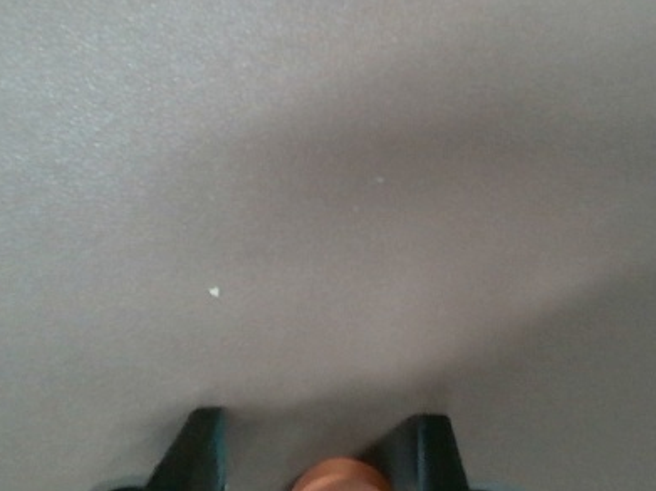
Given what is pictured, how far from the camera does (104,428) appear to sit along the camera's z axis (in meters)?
0.160

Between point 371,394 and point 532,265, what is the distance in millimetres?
48

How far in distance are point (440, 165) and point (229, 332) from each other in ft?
0.203

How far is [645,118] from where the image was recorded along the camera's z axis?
0.138 meters

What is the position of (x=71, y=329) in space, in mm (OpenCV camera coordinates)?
(-59, 19, 155)

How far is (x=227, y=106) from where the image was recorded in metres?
0.143

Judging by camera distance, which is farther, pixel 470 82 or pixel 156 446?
pixel 156 446

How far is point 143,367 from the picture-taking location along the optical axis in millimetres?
156

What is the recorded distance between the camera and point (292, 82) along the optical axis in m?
0.141

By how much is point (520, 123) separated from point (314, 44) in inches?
1.90

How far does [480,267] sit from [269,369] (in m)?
0.055

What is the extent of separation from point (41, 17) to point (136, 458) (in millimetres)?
104

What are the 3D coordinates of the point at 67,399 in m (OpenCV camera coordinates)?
(-0.061, 0.036, 0.159)

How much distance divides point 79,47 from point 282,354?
0.269 feet

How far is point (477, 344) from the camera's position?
0.495 ft

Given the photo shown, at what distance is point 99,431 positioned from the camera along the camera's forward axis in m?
0.161

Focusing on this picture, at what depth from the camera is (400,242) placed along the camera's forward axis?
0.147 m

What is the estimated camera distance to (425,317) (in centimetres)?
15.0

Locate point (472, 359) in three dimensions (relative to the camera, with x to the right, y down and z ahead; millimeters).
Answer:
(34, 27, 152)

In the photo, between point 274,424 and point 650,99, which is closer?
point 650,99
